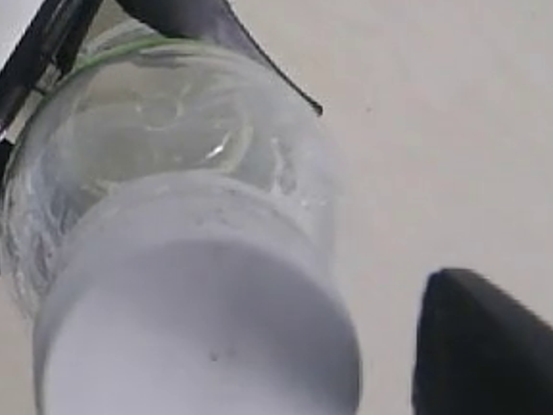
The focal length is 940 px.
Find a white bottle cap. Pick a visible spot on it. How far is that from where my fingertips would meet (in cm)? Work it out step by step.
Where the fingertips would meet: at (155, 341), depth ≈ 12.0 cm
White bottle cap: at (198, 354), depth ≈ 11.3 cm
Forward = object depth - fingertip depth = 11.3 - 12.0 = -0.7 cm
Right of the fingertips ≈ 0.5 cm
Down from the fingertips ≈ 0.0 cm
Total distance = √(forward² + right² + down²) = √((-0.7)² + 0.5² + 0.0²) = 0.9 cm
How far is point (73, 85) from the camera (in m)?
0.180
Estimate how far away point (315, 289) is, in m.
0.113
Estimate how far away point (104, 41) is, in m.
0.236
